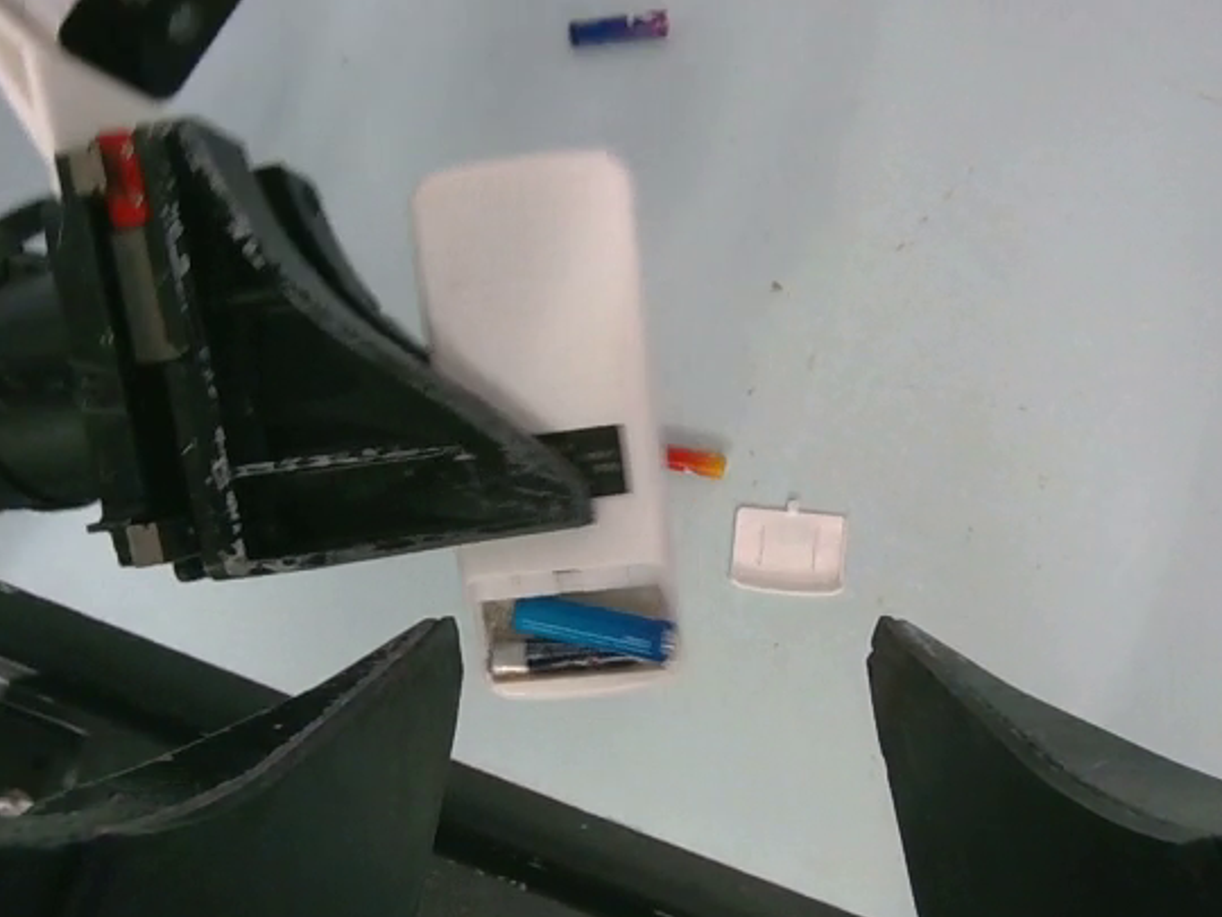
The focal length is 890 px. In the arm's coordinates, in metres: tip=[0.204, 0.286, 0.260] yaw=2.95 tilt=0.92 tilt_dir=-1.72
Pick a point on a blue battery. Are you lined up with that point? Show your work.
Blue battery: pixel (553, 619)
Where the gripper would land if lowered straight down: (686, 615)
Gap right in the image ≈ -0.033 m
Gap up in the image ≈ 0.000 m
Image right, in the arm's axes = (cos(yaw), sin(yaw)) = (cos(2.95), sin(2.95)) = (-0.982, 0.190)
Image up, in the arm's axes = (-sin(yaw), cos(yaw)) = (-0.190, -0.982)
Move = gap right * image right + gap up * image up = -0.033 * (-0.982, 0.190) + 0.000 * (-0.190, -0.982) = (0.032, -0.006) m
Goal = tip + move = (0.204, 0.286) + (0.032, -0.006) = (0.236, 0.280) m
Distance to move = sqrt(0.032^2 + (-0.006)^2) = 0.033 m
Lined up (within 0.02 m)? 0.033 >= 0.02, so no
